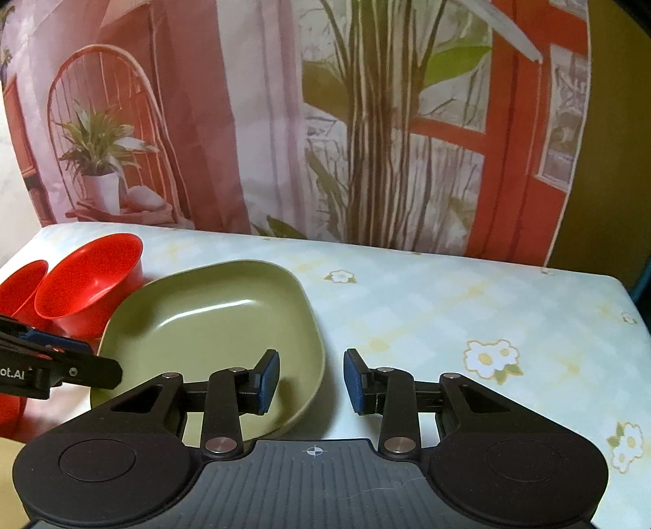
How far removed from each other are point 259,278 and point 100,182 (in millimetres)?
471

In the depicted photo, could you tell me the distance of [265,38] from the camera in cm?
24.1

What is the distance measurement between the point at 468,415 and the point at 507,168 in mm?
281

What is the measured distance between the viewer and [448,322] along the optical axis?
21.1 centimetres

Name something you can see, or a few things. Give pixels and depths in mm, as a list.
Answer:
- table (468, 309): 219 mm
- red door (513, 156): 233 mm

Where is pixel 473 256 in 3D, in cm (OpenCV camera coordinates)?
(18.2, -3.2, 30.9)

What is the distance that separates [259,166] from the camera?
352mm

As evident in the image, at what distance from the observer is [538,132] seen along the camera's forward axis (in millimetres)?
206

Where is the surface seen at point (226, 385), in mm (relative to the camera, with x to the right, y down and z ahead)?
(-26, 31, 87)

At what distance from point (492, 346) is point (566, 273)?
170 mm

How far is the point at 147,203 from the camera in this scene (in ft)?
1.491

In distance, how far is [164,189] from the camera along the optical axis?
1.404ft

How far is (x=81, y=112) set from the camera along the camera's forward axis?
1.192 feet

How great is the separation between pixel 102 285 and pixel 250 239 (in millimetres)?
170

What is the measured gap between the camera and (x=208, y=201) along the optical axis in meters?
0.417

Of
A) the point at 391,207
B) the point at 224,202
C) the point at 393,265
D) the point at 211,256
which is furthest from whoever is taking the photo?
the point at 224,202

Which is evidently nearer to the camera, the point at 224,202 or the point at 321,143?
the point at 321,143

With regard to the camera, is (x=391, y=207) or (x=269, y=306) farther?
(x=391, y=207)
